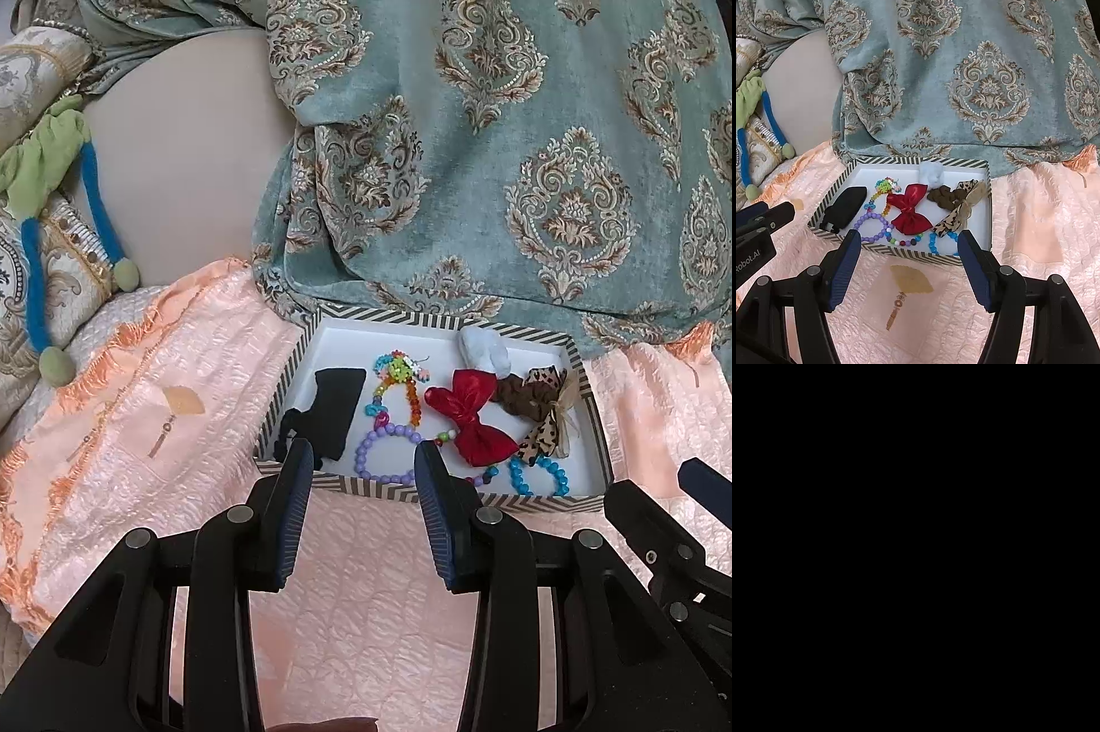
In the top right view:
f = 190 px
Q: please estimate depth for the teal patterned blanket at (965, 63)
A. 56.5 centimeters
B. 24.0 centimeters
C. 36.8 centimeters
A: C
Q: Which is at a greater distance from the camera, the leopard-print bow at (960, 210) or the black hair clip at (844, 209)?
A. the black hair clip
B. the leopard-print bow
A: A
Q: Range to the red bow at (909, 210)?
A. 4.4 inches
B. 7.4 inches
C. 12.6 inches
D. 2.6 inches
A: C
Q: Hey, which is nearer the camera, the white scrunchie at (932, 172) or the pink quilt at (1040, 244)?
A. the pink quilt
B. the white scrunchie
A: A
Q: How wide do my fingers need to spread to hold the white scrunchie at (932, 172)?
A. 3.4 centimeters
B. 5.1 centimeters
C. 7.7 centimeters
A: B
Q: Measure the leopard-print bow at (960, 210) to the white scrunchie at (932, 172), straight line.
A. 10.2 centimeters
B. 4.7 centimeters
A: A
